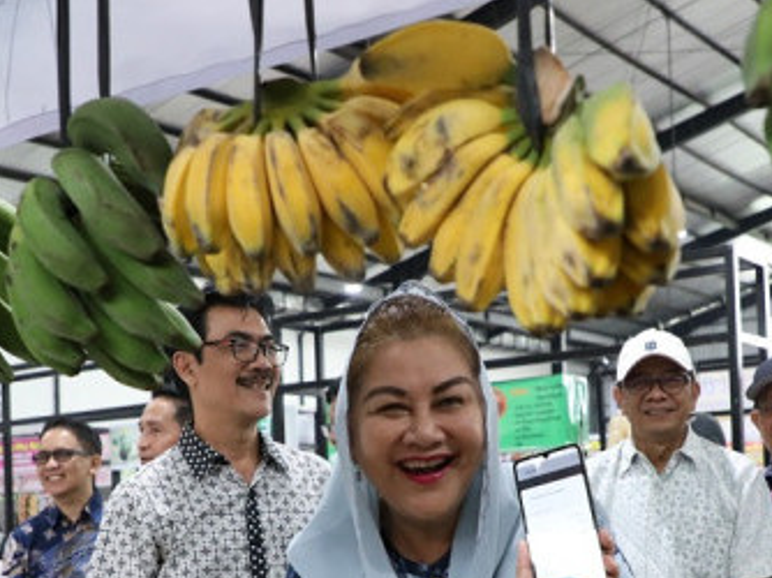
<question>Compute the real length of the bunch of yellow banana @ (315, 162).</question>
<answer>1.0 ft</answer>
<question>Compute the real length of the bunch of green banana @ (100, 253).</question>
<answer>0.8 ft</answer>
<question>Estimate the real-world distance between the bunch of green banana @ (100, 253) and the bunch of yellow banana @ (315, 162).</question>
<answer>0.9 ft</answer>
